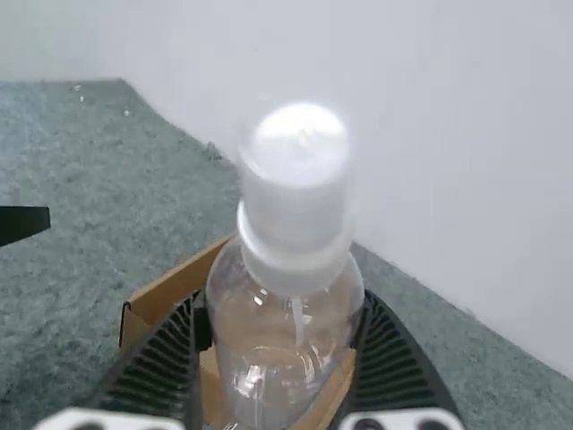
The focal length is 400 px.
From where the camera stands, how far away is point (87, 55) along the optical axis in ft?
2.370

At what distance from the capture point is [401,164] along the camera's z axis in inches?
18.41

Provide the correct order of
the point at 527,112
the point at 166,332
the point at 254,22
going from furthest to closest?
1. the point at 254,22
2. the point at 527,112
3. the point at 166,332

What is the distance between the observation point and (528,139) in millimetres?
395

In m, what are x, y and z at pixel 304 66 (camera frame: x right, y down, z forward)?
(0.012, -0.185, 0.501)

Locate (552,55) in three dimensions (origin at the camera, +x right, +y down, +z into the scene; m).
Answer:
(0.236, -0.147, 0.370)

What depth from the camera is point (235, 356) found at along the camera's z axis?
0.389 feet

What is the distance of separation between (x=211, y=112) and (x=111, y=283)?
1.085 ft

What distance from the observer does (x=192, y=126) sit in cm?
62.9

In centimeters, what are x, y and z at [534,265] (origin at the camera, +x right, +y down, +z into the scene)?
(24.8, 5.1, 42.1)

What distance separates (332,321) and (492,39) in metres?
0.386

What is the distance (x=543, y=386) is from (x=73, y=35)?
2.884 feet

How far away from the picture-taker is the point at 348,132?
0.492 meters

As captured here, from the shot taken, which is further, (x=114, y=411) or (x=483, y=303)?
(x=483, y=303)

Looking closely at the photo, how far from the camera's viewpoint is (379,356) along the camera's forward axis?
0.321 ft

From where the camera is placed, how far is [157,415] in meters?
0.081

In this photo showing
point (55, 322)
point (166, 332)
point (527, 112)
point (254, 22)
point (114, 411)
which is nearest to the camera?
point (114, 411)

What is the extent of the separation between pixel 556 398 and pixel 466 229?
188 millimetres

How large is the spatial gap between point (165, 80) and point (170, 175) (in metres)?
0.204

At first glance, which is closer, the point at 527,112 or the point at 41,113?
the point at 527,112

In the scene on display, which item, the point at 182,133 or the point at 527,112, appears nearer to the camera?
the point at 527,112

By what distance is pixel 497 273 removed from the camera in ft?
1.456

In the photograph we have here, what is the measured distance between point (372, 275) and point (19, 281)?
13.72 inches
